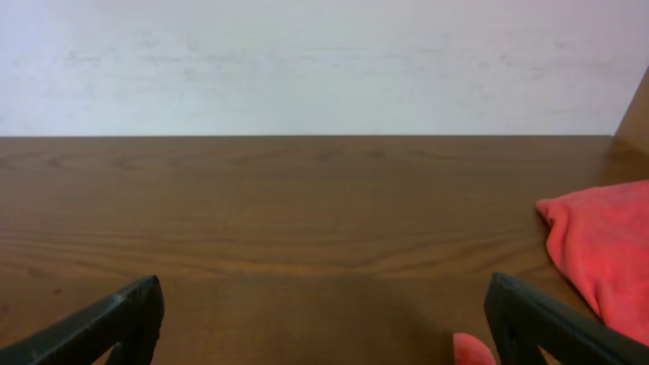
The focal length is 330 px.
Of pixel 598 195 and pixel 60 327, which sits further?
pixel 598 195

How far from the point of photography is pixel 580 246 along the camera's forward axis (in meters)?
0.336

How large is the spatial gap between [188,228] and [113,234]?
84 mm

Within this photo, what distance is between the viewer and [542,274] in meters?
0.325

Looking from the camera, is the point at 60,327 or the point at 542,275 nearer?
the point at 60,327

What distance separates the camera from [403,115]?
0.595 metres

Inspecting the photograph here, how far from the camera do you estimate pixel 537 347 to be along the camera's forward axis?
0.079 meters

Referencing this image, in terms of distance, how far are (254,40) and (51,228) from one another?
1.260 ft

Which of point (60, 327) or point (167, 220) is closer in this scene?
point (60, 327)

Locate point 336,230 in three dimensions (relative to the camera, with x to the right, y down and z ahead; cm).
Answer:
(1.7, 5.8, 38.2)

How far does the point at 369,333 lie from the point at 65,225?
0.373 metres

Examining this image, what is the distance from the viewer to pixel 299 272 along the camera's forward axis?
12.90 inches

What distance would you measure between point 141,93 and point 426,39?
0.497 meters

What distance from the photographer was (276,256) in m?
0.348

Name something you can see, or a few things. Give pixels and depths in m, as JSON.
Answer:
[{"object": "brown wooden tabletop", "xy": [305, 214], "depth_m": 0.409}, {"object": "white wall", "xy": [305, 61], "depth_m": 0.549}, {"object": "red garment", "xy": [600, 243], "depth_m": 0.344}]

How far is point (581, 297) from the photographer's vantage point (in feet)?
0.980

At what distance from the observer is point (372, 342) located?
26.3 centimetres

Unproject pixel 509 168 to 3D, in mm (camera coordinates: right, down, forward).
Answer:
(293, -19, 510)
